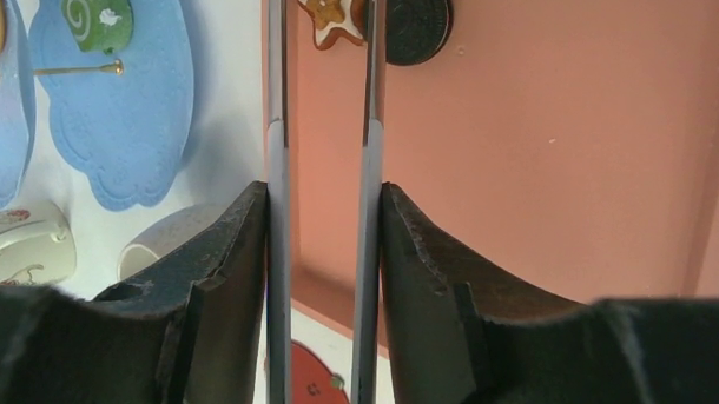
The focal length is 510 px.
Input: To grab the red apple-shaped coaster at pixel [311, 390], do I steer left or right?
Output: Left
Input: fingertips to the red apple-shaped coaster at pixel [311, 390], forward component along the gripper's pointing direction only?
Output: 0.8 cm
